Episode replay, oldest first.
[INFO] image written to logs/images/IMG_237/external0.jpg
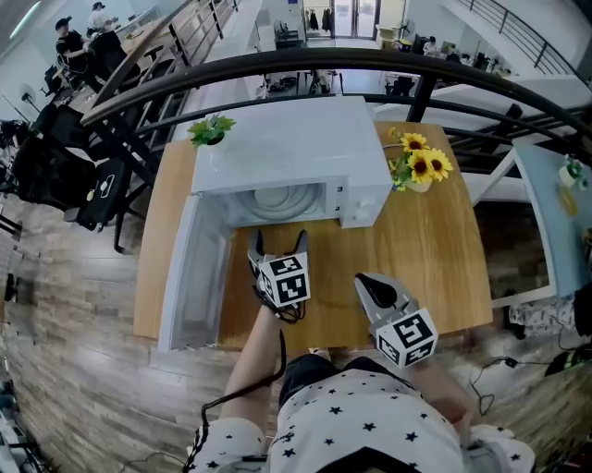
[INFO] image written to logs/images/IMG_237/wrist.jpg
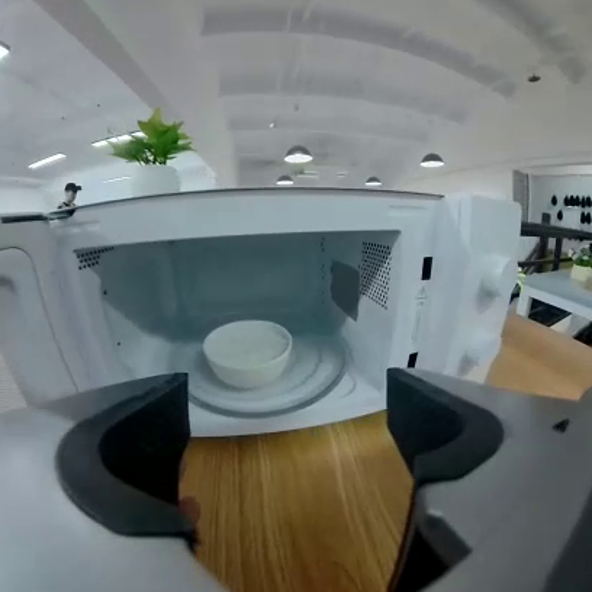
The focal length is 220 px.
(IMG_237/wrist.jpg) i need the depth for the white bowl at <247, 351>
23.3 cm.

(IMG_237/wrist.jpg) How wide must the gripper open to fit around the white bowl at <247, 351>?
9.6 cm.

